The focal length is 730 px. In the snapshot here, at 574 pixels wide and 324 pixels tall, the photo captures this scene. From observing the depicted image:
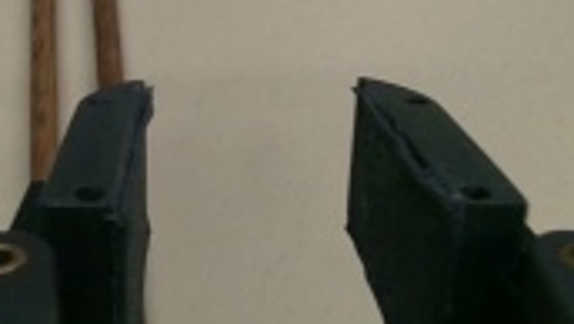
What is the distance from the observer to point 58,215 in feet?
0.239

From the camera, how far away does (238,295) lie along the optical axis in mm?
153

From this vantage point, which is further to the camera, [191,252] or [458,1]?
[458,1]

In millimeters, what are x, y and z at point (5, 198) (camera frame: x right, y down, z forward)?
(-62, 8, 153)

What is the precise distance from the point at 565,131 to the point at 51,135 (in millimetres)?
130

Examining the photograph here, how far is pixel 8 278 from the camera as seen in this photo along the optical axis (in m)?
0.065

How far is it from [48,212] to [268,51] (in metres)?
0.128

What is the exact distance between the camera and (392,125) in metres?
0.094

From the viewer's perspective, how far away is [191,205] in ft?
0.534

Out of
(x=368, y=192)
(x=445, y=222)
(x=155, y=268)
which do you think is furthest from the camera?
(x=155, y=268)

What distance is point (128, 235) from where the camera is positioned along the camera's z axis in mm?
77

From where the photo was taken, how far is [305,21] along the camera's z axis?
204 millimetres

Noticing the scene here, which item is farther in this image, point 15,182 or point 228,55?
point 228,55

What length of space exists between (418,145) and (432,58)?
124 mm

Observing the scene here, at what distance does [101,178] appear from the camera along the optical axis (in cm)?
7.7

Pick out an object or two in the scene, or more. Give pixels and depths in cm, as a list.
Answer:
- chopsticks (108, 1): 18.9 cm

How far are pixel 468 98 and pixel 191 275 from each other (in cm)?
9.1

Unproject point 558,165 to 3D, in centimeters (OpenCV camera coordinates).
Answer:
(6.6, 0.0, 19.0)
